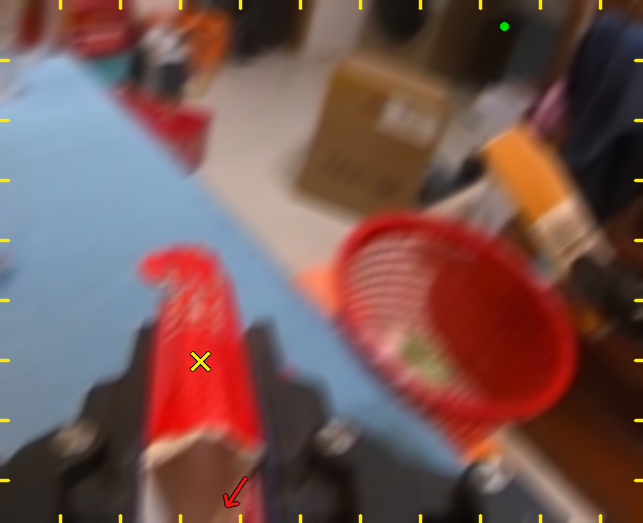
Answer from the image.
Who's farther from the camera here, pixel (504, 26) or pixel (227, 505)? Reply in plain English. Pixel (504, 26), it's more distant.
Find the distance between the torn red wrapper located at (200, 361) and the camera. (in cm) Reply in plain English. The torn red wrapper located at (200, 361) sits about 9.3 cm away.
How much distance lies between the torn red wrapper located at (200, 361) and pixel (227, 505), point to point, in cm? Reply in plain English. They're about 2.8 cm apart.
